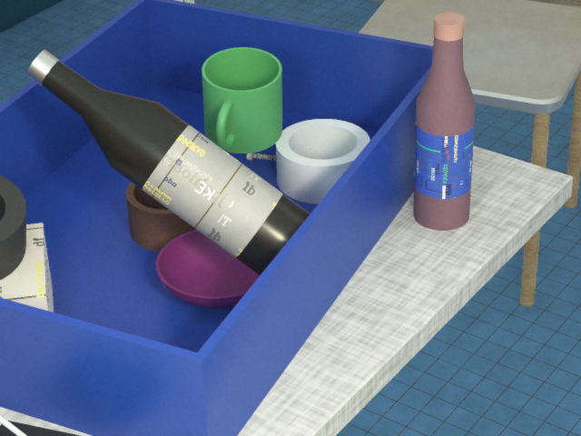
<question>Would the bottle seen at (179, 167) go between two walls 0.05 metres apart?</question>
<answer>no</answer>
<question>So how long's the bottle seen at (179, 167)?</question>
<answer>0.29 metres</answer>
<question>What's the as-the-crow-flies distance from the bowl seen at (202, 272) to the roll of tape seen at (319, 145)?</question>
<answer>0.25 metres</answer>
